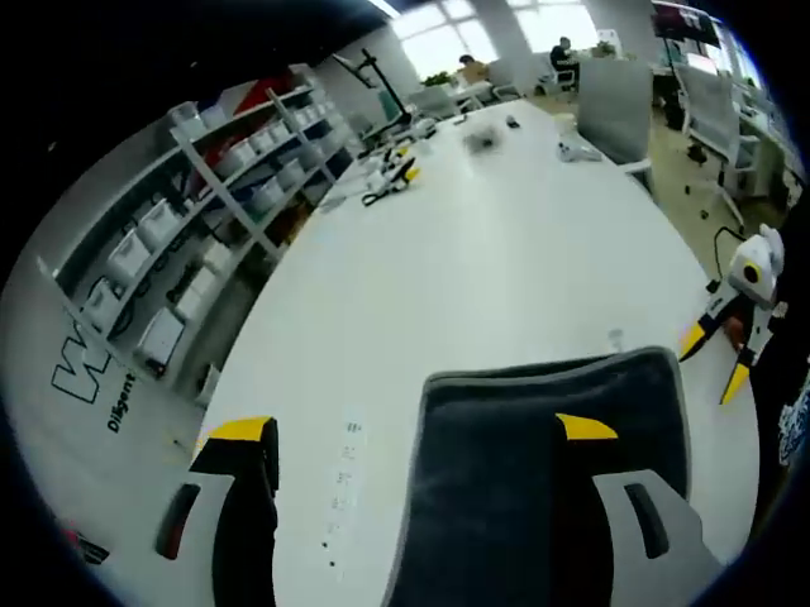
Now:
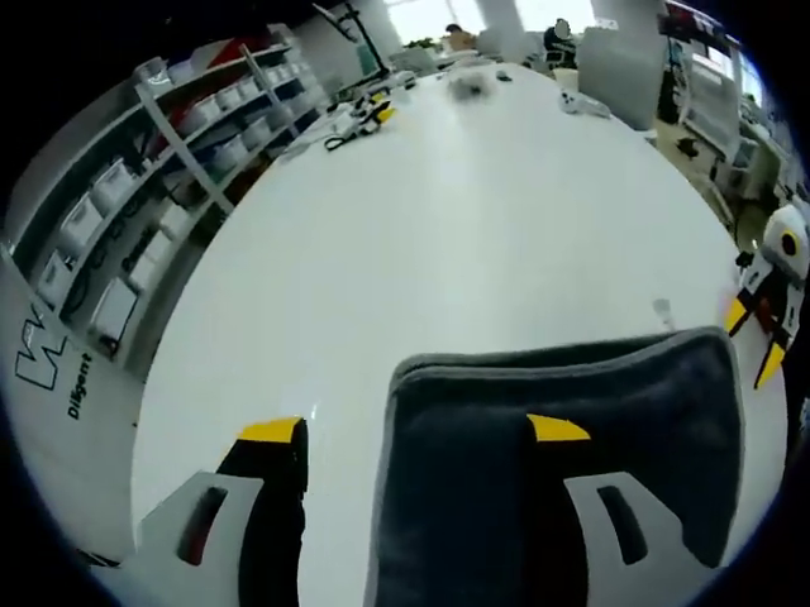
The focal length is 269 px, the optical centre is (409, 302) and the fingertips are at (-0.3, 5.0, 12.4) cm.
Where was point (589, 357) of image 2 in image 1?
[552, 370]
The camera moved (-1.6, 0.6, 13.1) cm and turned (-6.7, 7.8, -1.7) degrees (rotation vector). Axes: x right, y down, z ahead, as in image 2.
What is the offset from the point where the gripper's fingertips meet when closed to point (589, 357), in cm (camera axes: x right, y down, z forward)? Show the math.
Match in image 1: (552, 370)
Lens distortion: too large to triangulate
Depth by eye ≈ 17.5 cm
Right of the camera ≈ 14.2 cm
Down from the camera ≈ 4.3 cm
Offset = (right, down, depth) − fingertips = (14.2, 4.3, 17.5) − (-0.3, 5.0, 12.4) = (14.5, -0.7, 5.1) cm
Between the fingers? no
